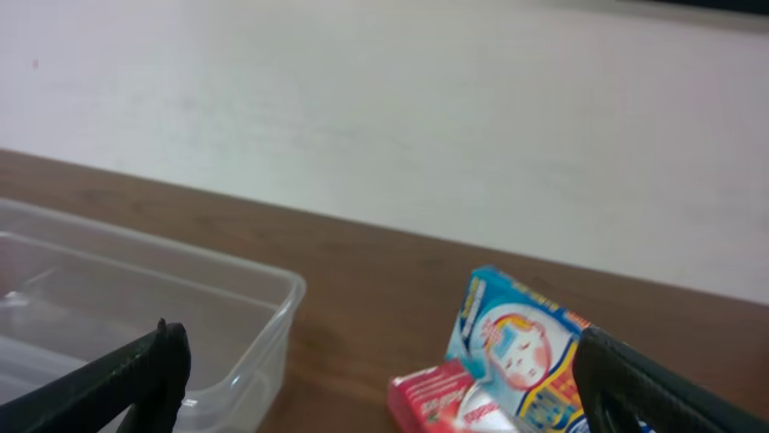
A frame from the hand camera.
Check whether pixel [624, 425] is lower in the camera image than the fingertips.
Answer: yes
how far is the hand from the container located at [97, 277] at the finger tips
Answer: ~36.7 cm
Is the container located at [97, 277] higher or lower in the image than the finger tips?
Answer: higher
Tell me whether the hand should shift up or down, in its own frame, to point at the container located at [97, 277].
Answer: down
